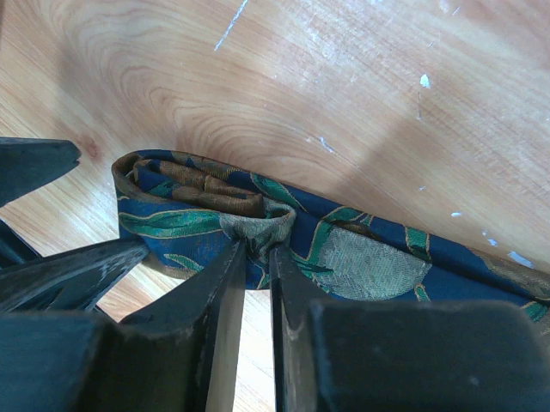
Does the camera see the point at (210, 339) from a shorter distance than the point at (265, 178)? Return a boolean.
true
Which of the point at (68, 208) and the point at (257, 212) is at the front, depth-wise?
The point at (68, 208) and the point at (257, 212) differ in depth, and the closer of them is the point at (257, 212).
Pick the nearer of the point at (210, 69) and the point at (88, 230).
Between the point at (210, 69) and the point at (88, 230), the one that comes first in depth is the point at (210, 69).
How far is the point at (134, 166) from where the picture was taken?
The depth at the point at (134, 166) is 0.155m.
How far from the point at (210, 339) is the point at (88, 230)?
In the real scene, the point at (88, 230) and the point at (210, 339) are separated by 0.176m, point to point.
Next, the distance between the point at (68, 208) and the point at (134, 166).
A string stretched from the point at (68, 208) to the point at (134, 166) would measure 0.096m.
